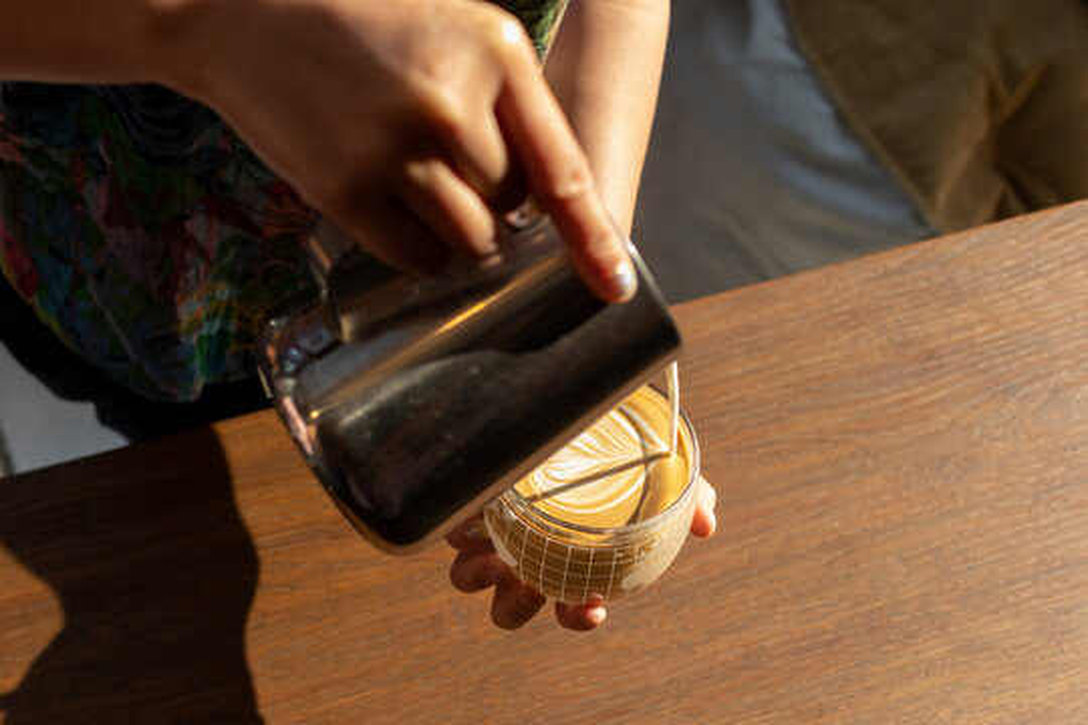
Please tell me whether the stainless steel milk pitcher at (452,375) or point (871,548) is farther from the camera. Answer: point (871,548)
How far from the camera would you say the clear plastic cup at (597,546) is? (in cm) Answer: about 56 centimeters
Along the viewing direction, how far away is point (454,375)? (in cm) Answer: about 47 centimeters
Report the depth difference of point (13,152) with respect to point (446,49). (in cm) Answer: about 31 centimeters
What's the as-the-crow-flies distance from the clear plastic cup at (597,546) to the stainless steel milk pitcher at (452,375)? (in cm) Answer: about 11 centimeters
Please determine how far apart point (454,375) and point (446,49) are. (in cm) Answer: about 10 centimeters
